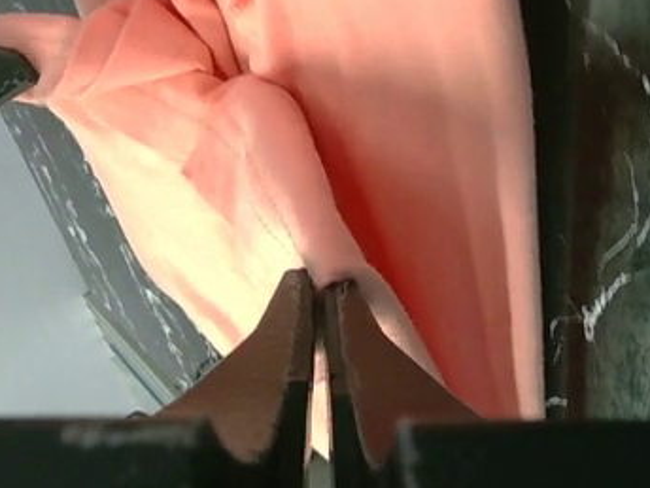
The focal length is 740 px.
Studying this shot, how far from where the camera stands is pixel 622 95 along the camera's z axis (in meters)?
0.135

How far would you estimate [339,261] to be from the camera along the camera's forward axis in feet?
0.476

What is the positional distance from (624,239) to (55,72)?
0.648 feet

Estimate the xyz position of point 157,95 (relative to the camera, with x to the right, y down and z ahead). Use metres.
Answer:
(-0.053, -0.047, 0.232)

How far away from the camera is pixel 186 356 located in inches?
23.41

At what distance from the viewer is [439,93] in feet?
0.533

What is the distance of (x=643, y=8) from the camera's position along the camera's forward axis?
122mm

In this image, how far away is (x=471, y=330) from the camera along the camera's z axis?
201mm

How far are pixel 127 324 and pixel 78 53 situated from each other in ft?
1.785

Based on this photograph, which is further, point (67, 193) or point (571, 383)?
point (67, 193)

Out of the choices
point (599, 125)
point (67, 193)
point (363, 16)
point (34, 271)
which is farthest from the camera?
point (34, 271)

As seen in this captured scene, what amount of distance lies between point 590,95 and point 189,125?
0.416ft

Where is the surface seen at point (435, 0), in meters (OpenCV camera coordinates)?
(0.023, -0.050, 0.148)

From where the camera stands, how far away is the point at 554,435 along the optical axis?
0.112 ft

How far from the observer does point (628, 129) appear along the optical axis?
5.47 inches

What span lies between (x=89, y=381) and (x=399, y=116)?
2.803ft

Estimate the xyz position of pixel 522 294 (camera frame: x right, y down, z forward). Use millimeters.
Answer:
(47, 12, 177)

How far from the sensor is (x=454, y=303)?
0.200 meters

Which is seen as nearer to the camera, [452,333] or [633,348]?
[633,348]

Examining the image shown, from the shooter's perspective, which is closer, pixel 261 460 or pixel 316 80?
pixel 261 460

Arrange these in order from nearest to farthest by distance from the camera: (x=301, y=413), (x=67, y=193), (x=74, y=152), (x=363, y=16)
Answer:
(x=301, y=413)
(x=363, y=16)
(x=74, y=152)
(x=67, y=193)

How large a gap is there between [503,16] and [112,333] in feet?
2.609

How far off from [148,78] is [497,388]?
0.457ft
